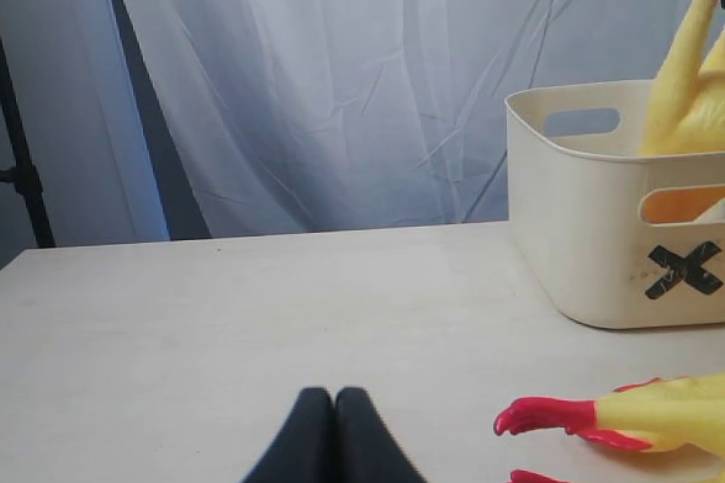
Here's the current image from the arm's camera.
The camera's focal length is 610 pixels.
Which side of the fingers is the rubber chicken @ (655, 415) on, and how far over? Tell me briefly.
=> Should be 7.4 in right.
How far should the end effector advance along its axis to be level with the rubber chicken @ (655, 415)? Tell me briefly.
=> Around 8.0 in to go.
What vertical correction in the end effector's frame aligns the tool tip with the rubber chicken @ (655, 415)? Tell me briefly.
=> It's 5.3 in down.
